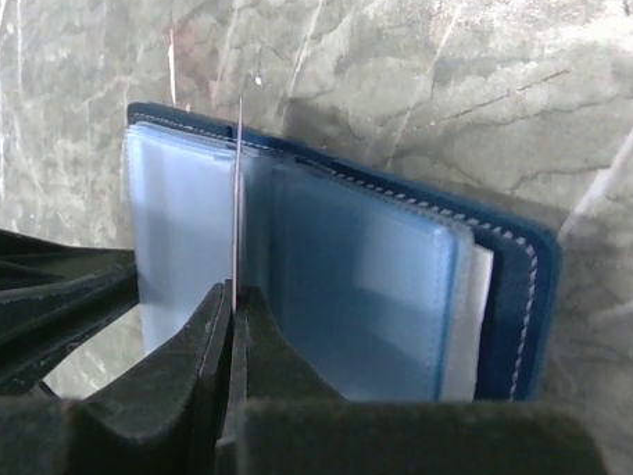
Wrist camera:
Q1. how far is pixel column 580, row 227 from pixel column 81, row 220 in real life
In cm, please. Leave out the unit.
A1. 22.5

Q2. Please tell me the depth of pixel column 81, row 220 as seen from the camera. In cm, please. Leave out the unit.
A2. 27.4

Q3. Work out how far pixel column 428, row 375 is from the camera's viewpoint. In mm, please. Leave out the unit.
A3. 132

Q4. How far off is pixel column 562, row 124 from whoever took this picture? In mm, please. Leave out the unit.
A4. 113

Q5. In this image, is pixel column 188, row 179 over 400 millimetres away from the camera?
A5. No.

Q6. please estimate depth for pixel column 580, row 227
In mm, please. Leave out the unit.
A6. 115

